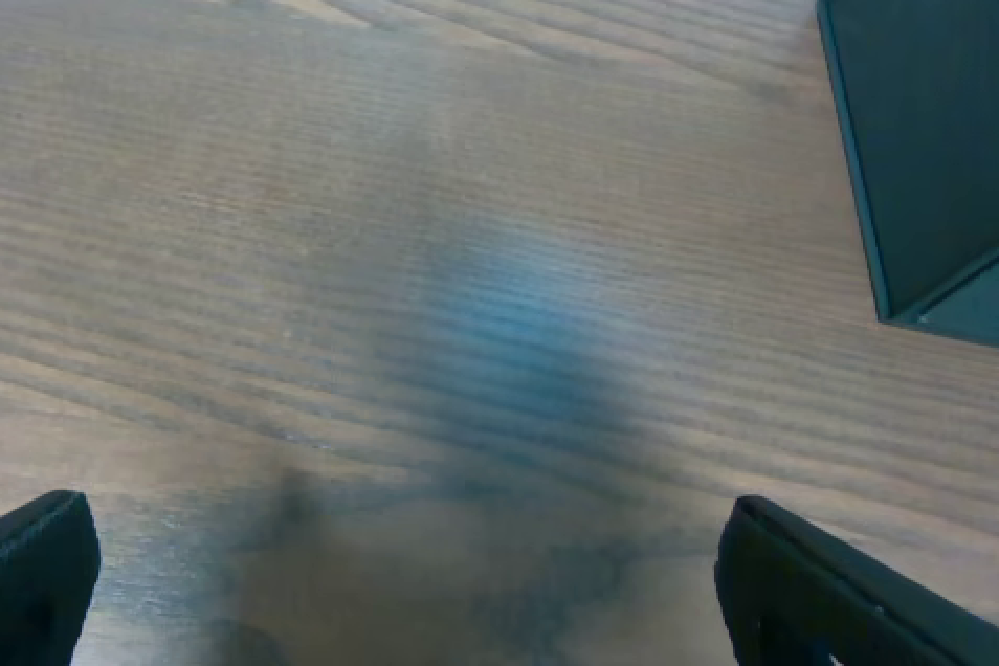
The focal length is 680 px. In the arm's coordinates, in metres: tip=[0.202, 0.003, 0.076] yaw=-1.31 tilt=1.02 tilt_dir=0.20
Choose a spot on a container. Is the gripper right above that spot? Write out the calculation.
Container: pixel (953, 103)
Going straight down, the gripper lands at: (360, 610)
Gap right in the picture ≈ 0.182 m
Gap up in the picture ≈ 0.146 m
Picture right, in the arm's axes = (cos(yaw), sin(yaw)) = (cos(-1.31), sin(-1.31)) = (0.258, -0.966)
Picture up, in the arm's axes = (-sin(yaw), cos(yaw)) = (0.966, 0.258)
Move = gap right × picture right + gap up × picture up = 0.182 × (0.258, -0.966) + 0.146 × (0.966, 0.258) = (0.188, -0.138) m
Goal = tip + move = (0.202, 0.003) + (0.188, -0.138) = (0.390, -0.135) m
Length of the move = √(0.188² + (-0.138)²) = 0.233 m
Lined up (within 0.02 m)? 0.233 ≥ 0.02, so no
